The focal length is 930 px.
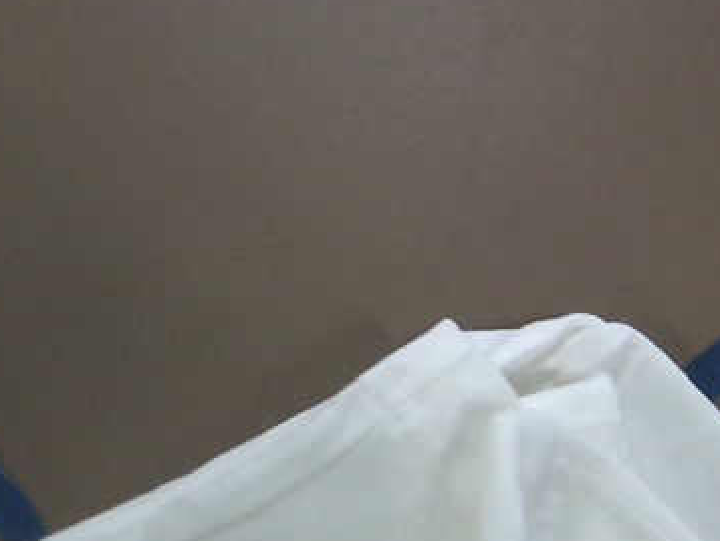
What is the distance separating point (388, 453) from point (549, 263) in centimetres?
5.8

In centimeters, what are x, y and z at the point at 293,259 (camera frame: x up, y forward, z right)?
(0.3, 22.9, -1.6)

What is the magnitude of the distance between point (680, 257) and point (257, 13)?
0.126m

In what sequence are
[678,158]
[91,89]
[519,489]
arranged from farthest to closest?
1. [91,89]
2. [678,158]
3. [519,489]

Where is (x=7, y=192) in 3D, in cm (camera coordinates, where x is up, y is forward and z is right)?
(2.0, 24.4, -8.8)

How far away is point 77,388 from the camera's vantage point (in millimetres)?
229

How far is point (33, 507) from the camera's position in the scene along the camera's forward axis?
0.734 feet

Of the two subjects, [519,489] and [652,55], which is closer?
[519,489]

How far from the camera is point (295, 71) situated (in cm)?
24.1

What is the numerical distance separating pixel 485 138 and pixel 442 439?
0.075 metres

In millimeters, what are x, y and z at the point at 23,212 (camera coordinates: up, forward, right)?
(14, 242, -83)

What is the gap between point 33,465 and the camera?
22.6cm

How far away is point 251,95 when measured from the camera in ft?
0.793

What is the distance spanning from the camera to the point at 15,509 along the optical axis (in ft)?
0.736

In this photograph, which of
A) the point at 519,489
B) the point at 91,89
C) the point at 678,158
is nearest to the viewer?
the point at 519,489

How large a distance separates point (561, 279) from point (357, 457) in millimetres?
63

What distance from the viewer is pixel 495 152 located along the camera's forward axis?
22.8 centimetres

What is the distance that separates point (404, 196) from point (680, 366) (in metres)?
0.077

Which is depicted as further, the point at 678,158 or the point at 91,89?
the point at 91,89

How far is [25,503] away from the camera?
0.224 m

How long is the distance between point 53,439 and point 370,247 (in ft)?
0.282

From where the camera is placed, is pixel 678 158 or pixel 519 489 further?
pixel 678 158

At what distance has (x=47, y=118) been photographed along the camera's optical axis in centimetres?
24.8
